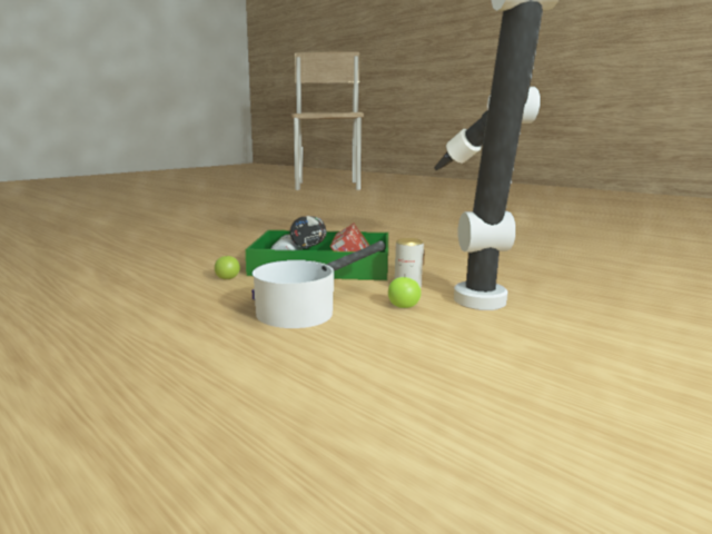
Query: Estimate the true distance between the can @ (408, 258) and the jar @ (307, 231).
a. 30.9 cm
b. 61.5 cm
c. 122.3 cm
d. 15.5 cm
Result: a. 30.9 cm
Query: Along the viewing direction, how far away is the pot @ (299, 297)?
a. 57.7 cm
b. 97.5 cm
c. 278.6 cm
d. 164.9 cm
Result: b. 97.5 cm
Query: Find the real distance, not the image one, between the pot @ (299, 297) and point (330, 295).
a. 8.5 cm
b. 5.6 cm
Result: a. 8.5 cm
